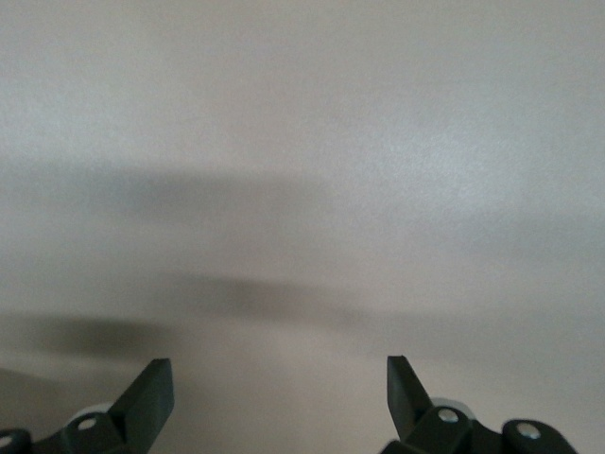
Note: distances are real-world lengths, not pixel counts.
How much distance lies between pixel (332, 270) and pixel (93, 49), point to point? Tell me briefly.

0.225 m

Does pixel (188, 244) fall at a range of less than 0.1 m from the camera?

no

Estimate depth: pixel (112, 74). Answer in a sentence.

The camera is 0.249 m from pixel (112, 74).

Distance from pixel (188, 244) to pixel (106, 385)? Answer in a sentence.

My estimate is 0.130 m.

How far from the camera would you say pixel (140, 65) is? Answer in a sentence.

That's 0.248 m.

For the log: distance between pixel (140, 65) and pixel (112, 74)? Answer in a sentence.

My estimate is 0.020 m.

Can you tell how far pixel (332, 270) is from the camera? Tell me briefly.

Depth: 0.266 m.

